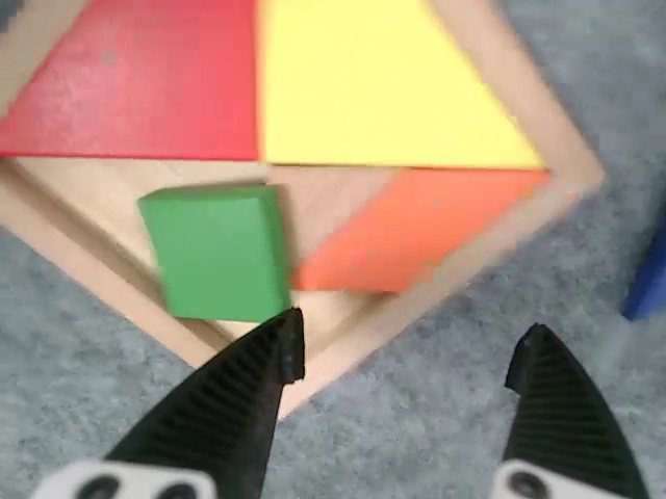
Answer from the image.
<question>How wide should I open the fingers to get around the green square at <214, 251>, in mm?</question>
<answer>35mm</answer>
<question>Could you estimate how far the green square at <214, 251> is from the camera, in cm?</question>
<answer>12.7cm</answer>
